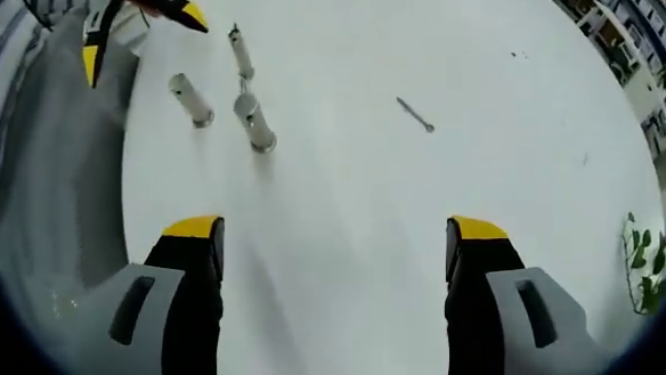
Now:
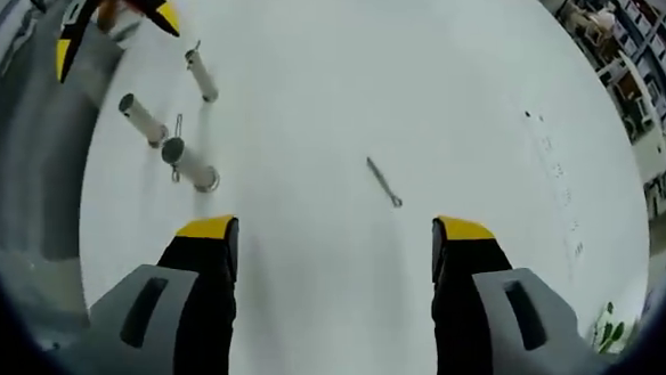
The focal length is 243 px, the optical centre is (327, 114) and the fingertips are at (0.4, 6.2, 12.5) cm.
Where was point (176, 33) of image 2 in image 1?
[204, 29]
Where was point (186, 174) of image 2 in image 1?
[251, 132]
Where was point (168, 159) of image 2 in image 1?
[241, 111]
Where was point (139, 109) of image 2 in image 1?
[189, 88]
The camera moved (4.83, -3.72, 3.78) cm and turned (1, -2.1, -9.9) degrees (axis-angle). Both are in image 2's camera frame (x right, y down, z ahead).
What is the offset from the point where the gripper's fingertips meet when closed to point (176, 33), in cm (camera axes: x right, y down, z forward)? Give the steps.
Same point in image 1: (204, 29)
Lens distortion: too large to triangulate
Depth ≈ 23.0 cm
Right of the camera ≈ -17.5 cm
Down from the camera ≈ -9.4 cm
Offset = (right, down, depth) - fingertips = (-17.5, -9.4, 23.0) - (0.4, 6.2, 12.5) = (-17.9, -15.6, 10.5) cm
Would the fingertips close on that exact spot? no
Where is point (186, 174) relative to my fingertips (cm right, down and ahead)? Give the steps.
Same point in image 1: (251, 132)
Lens distortion: too large to triangulate
Depth ≈ 14.7 cm
Right of the camera ≈ -10.0 cm
Down from the camera ≈ 4.3 cm
Offset = (right, down, depth) - fingertips = (-10.0, 4.3, 14.7) - (0.4, 6.2, 12.5) = (-10.4, -1.9, 2.2) cm
Would the fingertips close on that exact spot? no
